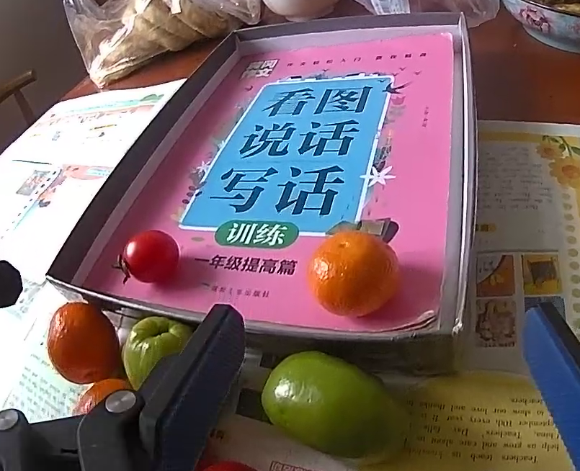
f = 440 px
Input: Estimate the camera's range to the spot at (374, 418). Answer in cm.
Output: Close to 14.0 centimeters.
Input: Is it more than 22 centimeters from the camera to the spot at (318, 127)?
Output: yes
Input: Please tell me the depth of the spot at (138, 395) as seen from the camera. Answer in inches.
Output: The spot at (138, 395) sits about 3.4 inches away.
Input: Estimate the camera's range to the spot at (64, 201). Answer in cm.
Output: Depth: 35.6 centimeters.
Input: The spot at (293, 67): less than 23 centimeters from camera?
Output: no
